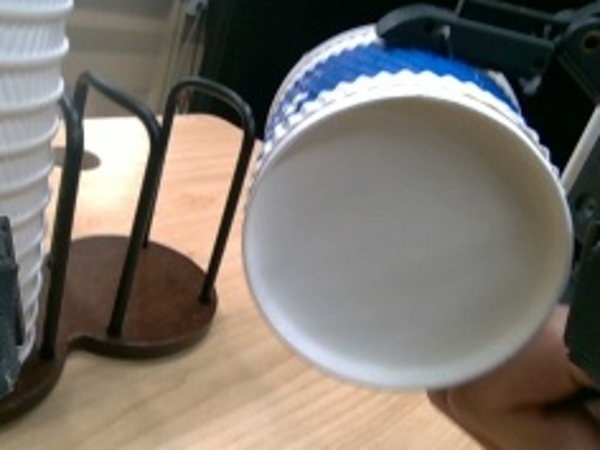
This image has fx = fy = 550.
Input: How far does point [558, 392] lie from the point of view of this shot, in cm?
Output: 13.9
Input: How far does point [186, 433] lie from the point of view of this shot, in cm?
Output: 25.2
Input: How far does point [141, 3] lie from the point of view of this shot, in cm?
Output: 169.0
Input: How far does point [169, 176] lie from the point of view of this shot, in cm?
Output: 49.5
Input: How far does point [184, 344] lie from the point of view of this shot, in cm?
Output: 29.7
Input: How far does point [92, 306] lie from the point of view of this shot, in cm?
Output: 28.9
